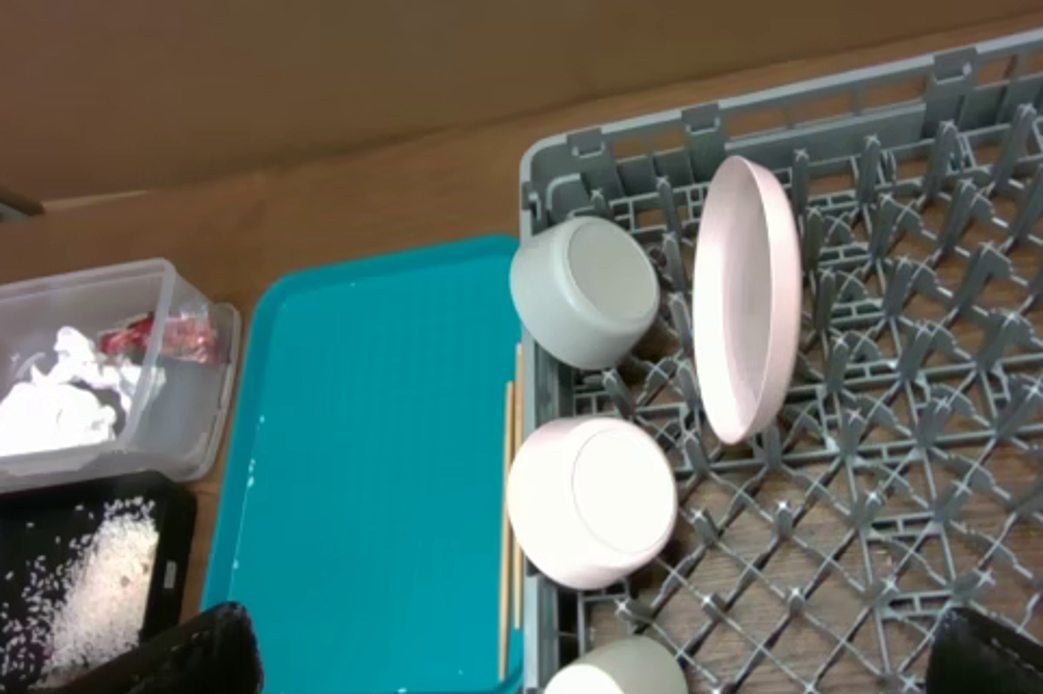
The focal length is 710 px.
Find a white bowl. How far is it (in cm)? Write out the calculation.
Position in the image: (589, 485)
Edges: (509, 509), (676, 497)
Size in pixels = √((676 − 509)² + (509 − 497)²) = 167 px
Real size ≈ 11.0 cm
Distance from the camera = focal length × real size ÷ size in pixels = 710 × 11.0 ÷ 167 = 46.8 cm
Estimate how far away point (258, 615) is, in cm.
59.5
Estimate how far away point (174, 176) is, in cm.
84.4
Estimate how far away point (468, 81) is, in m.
0.698
